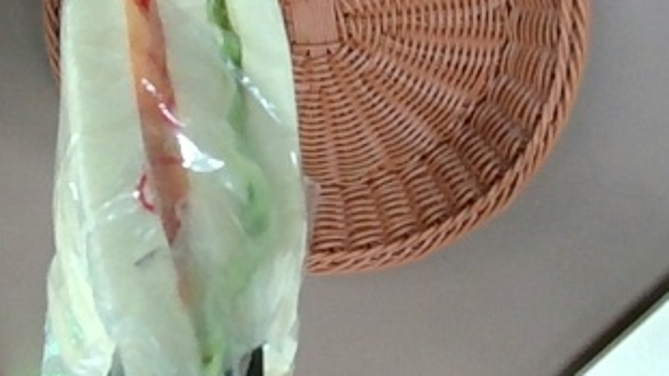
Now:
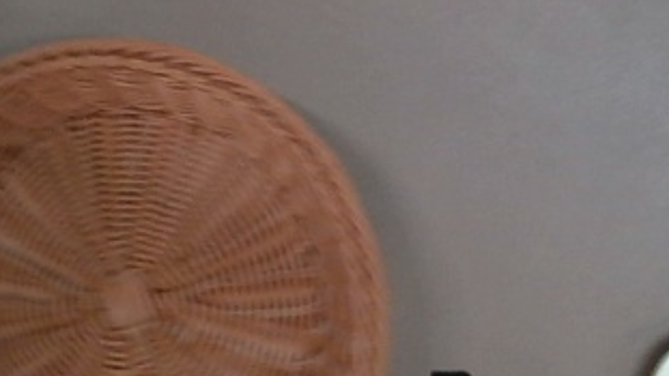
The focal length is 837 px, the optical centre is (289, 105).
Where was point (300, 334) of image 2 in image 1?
[473, 82]
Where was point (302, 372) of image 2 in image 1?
[464, 117]
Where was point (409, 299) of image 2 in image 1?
[583, 71]
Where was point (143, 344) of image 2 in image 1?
[320, 63]
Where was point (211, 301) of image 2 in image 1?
[396, 35]
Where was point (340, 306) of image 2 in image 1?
[528, 66]
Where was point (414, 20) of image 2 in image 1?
out of view
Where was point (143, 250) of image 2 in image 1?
out of view
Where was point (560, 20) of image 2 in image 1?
out of view
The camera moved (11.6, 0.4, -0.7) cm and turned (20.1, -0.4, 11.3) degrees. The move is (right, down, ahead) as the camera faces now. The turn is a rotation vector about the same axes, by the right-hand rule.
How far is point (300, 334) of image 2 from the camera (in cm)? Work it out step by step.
In image 1: (473, 82)
Lens distortion: small
Without the rotation = (473, 82) rotated by (-20.1, 0.4, -11.3) degrees = (509, 344)
Parallax in x = 509 - 300 = 209 px
Pixels from centre = 509 - 289 = 220 px
Depth = (focal length * move right - pixels from centre * move ahead) / parallax = (837 * 11.6 - 220 * (-0.7)) / 209 = (9709.2 - (-154)) / 209 = 9863.2 / 209 = 47.2 cm
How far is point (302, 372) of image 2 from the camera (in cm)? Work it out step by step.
In image 1: (464, 117)
Lens distortion: small
Without the rotation = (464, 117) rotated by (-20.1, 0.4, -11.3) degrees = (510, 384)
Parallax in x = 510 - 302 = 208 px
Pixels from centre = 510 - 289 = 221 px
Depth = (focal length * move right - pixels from centre * move ahead) / parallax = (837 * 11.6 - 221 * (-0.7)) / 208 = (9709.2 - (-154.7)) / 208 = 9863.9 / 208 = 47.4 cm
